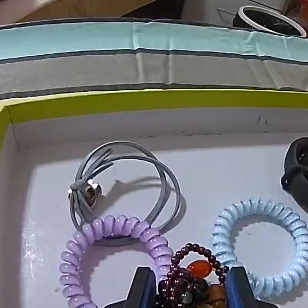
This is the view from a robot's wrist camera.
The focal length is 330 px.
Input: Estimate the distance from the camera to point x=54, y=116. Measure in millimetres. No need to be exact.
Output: 177mm
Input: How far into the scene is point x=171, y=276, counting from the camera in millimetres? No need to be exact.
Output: 110mm
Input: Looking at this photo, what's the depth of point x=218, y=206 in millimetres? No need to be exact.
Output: 168mm
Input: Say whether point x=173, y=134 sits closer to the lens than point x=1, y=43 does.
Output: Yes
